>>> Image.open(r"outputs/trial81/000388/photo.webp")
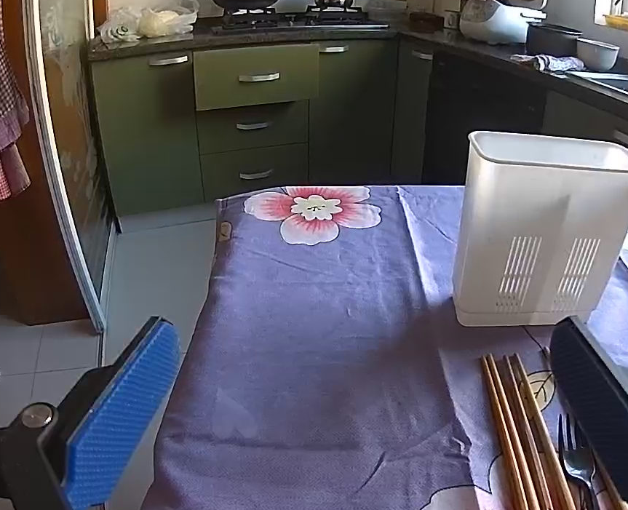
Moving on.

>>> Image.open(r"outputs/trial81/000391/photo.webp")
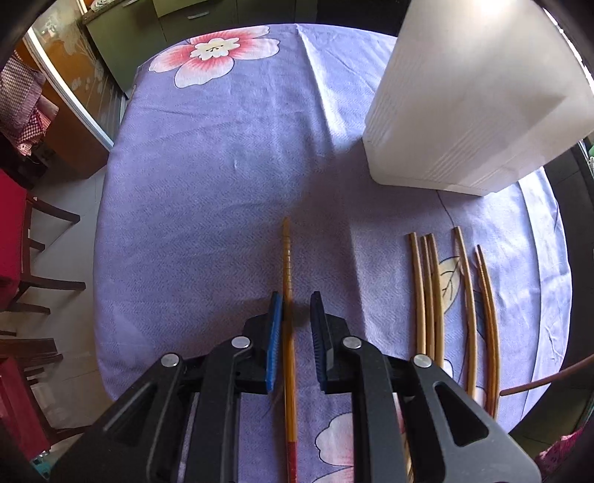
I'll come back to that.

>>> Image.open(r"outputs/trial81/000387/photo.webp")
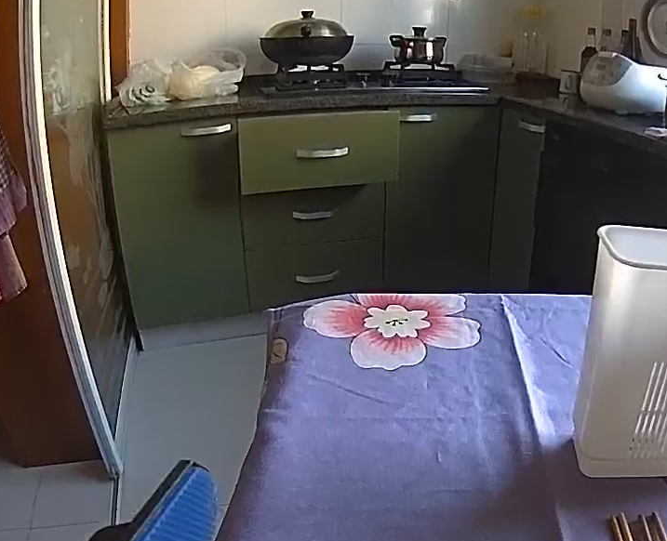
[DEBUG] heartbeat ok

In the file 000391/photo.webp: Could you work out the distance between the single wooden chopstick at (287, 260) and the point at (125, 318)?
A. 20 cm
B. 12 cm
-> B
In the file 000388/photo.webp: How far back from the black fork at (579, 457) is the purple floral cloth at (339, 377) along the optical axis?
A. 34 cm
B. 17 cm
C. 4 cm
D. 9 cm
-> D
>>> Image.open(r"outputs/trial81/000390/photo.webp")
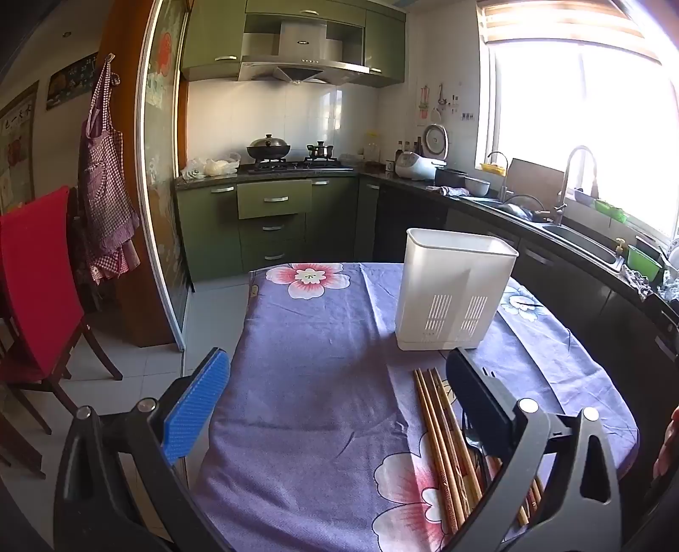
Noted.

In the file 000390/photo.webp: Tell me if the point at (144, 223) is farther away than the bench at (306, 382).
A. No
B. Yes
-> B
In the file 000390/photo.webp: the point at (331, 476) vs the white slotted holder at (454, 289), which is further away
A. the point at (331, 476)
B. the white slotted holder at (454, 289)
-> B
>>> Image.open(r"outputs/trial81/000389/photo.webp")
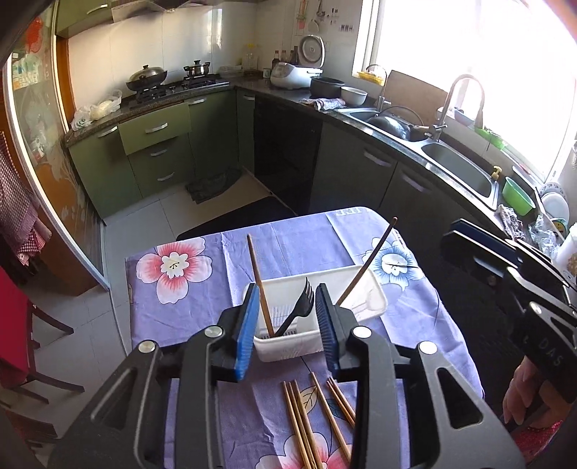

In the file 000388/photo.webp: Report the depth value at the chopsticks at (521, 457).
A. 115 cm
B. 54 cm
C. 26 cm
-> C
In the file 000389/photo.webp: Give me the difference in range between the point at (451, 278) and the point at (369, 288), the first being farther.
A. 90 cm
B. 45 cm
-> B
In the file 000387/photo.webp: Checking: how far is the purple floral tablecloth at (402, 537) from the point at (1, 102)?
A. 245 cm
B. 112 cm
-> B
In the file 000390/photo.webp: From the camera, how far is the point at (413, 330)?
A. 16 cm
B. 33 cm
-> B
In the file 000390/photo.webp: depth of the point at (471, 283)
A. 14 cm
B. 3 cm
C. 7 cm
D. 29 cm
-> D
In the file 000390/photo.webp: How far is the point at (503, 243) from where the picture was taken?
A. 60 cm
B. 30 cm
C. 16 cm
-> B
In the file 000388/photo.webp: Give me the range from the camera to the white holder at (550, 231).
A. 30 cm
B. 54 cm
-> A
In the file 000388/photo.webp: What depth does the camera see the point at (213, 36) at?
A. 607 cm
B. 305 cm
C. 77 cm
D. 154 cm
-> D
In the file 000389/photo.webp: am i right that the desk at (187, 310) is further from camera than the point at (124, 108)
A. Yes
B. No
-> B
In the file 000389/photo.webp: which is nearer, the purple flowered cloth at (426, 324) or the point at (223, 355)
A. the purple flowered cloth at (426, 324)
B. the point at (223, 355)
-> B
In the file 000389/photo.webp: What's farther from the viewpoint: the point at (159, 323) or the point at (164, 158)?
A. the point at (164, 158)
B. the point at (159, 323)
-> A
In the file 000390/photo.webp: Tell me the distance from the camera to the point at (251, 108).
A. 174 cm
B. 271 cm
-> A
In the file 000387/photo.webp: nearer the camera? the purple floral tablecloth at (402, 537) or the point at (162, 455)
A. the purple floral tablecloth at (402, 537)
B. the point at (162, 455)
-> A
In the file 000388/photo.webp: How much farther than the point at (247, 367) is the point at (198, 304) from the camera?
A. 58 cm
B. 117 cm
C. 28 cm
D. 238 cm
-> B
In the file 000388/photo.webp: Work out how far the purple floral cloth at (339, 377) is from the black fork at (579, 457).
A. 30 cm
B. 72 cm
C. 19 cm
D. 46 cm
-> C
